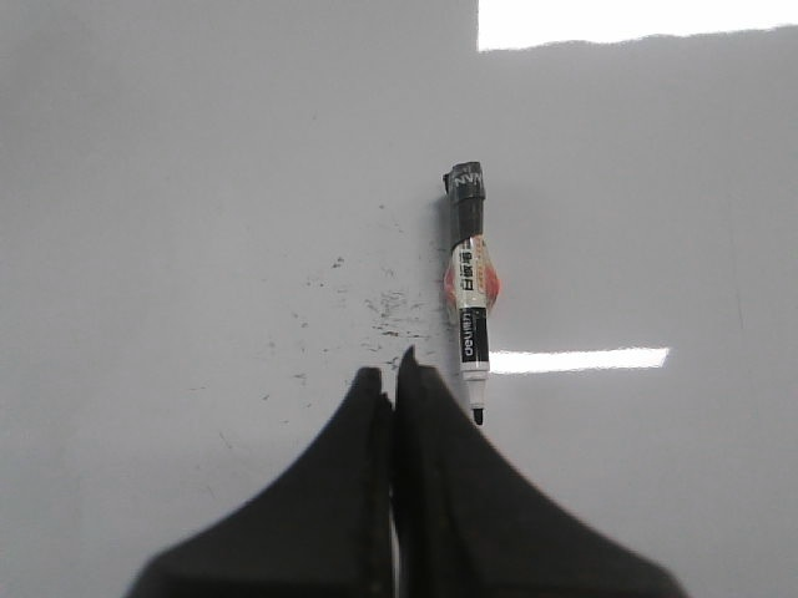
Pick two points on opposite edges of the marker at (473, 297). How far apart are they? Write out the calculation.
True size ≈ 11.3 cm
Edges: (453, 167), (486, 379)
Apparent size = √((486 − 453)² + (379 − 167)²) = 215 px
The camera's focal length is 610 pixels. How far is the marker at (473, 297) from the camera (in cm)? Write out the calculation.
Distance from the camera = focal length × true size ÷ apparent size = 610 × 11.3 ÷ 215 = 32.1 cm
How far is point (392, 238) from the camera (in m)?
0.348
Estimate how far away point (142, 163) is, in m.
0.361
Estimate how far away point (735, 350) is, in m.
0.330
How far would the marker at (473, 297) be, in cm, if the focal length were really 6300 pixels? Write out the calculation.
Distance from the camera = focal length × true size ÷ apparent size = 6300 × 11.3 ÷ 215 = 331.1 cm
